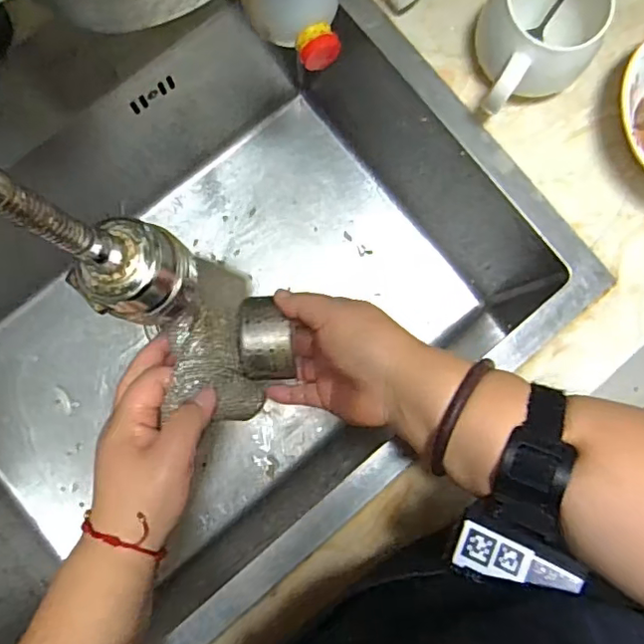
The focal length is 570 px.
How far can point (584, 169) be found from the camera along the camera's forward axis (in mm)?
458

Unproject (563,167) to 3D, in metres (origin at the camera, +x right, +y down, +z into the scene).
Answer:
(0.200, -0.127, 0.458)

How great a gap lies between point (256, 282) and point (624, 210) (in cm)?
38.5

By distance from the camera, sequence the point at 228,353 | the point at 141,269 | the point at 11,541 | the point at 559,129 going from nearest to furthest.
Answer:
the point at 141,269
the point at 228,353
the point at 559,129
the point at 11,541

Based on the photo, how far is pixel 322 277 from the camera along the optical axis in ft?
2.165

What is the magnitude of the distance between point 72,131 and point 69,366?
285mm

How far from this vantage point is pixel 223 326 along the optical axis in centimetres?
42.2

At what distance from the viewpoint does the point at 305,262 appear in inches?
25.94

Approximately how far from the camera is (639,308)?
44.6cm

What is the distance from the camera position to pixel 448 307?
0.644 meters

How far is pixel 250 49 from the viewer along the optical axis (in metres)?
0.542

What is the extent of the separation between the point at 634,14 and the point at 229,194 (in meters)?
0.432

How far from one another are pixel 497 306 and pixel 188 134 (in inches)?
14.81

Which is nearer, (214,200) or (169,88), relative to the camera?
(169,88)

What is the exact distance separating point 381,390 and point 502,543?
109mm

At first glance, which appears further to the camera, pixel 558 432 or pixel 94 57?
pixel 94 57

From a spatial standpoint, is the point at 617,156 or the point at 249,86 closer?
the point at 617,156

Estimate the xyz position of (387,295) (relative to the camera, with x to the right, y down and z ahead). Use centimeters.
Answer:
(7.7, -3.1, 65.6)

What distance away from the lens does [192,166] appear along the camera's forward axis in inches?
25.46

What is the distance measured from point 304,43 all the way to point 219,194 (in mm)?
268

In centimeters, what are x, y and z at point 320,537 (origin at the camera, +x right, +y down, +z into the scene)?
(-0.1, 16.1, 43.0)

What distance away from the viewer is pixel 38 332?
0.649 metres

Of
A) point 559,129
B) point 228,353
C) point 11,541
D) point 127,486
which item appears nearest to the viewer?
point 127,486
